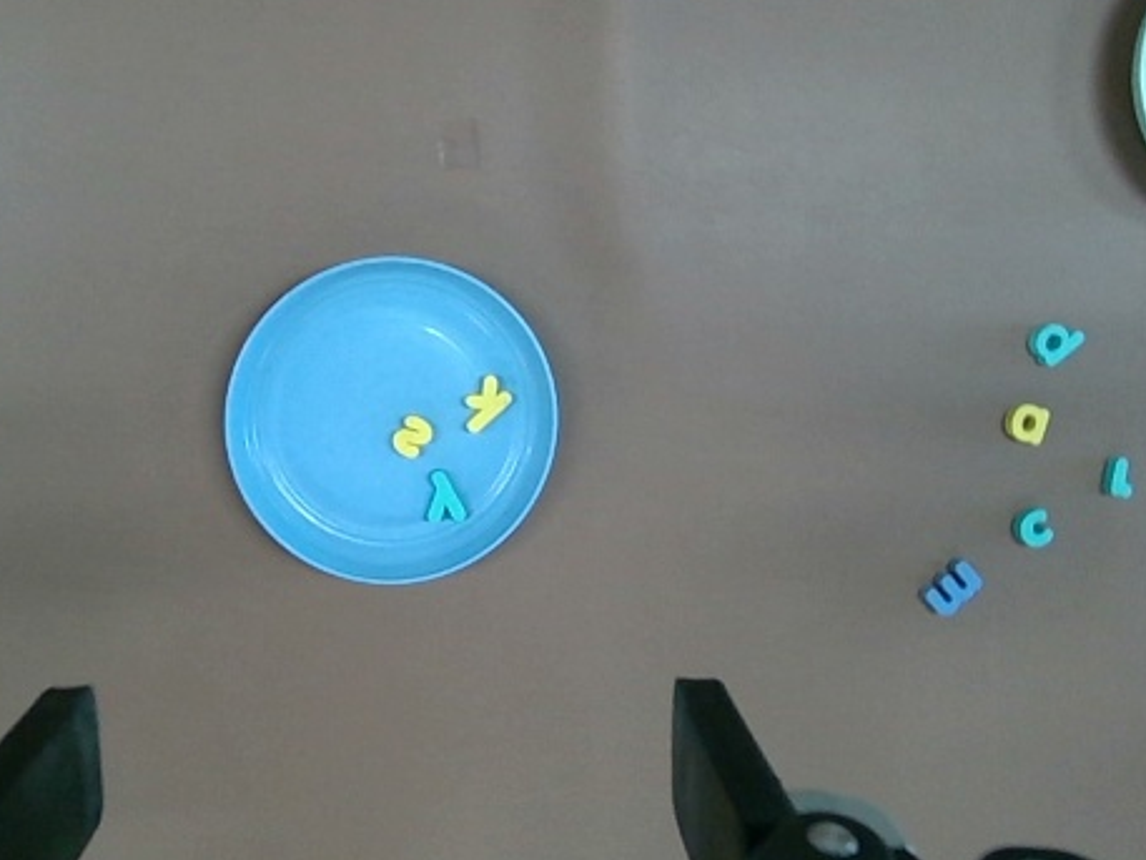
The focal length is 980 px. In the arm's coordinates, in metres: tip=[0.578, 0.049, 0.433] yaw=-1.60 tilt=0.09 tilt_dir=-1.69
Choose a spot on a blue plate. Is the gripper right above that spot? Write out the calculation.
Blue plate: pixel (379, 342)
Where the gripper would land: (372, 369)
Error right in the picture ~ 0.005 m
Error up in the picture ~ 0.016 m
Picture right, in the arm's axes = (cos(yaw), sin(yaw)) = (cos(-1.60), sin(-1.60)) = (-0.029, -1.000)
Picture up, in the arm's axes = (-sin(yaw), cos(yaw)) = (1.000, -0.029)
Move = error right * picture right + error up * picture up = 0.005 * (-0.029, -1.000) + 0.016 * (1.000, -0.029) = (0.016, -0.005) m
New position = tip + move = (0.578, 0.049) + (0.016, -0.005) = (0.594, 0.044) m
Distance to move = sqrt(0.016**2 + (-0.005)**2) = 0.017 m
Lined up (within 0.02 m)? 0.017 < 0.02, so yes
